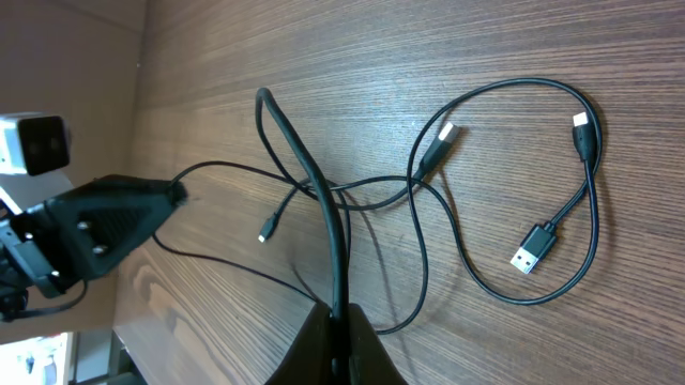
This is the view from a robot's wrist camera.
How much distance separates the camera from pixel (243, 64)? Reply in plain English.
Answer:
In this image, the depth of pixel (243, 64) is roughly 18 inches.
Is pixel (600, 271) nearer the camera than pixel (165, 151), or is it the reverse? Reply in plain English.
Answer:
Comparing pixel (600, 271) with pixel (165, 151), the nearer to the camera is pixel (600, 271).
Report the depth value at pixel (543, 93). Reply in plain English.
Answer:
The estimated depth of pixel (543, 93) from the camera is 8 inches.
Find the real distance, not the image one, between pixel (306, 342) and pixel (243, 64). Reply in plain English.
Answer:
Straight-line distance, pixel (306, 342) to pixel (243, 64): 18 inches.
Depth estimate for pixel (265, 111), please. Reply in plain English.
Answer:
Pixel (265, 111) appears at a camera distance of 16 inches.
depth from camera for pixel (306, 342)
Reply in plain English.
Answer:
The depth at pixel (306, 342) is 3 inches.
